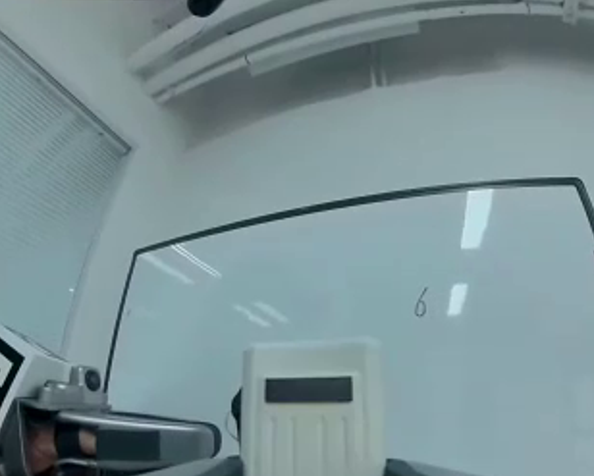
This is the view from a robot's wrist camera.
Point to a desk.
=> not in the image
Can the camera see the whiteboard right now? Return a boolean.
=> true
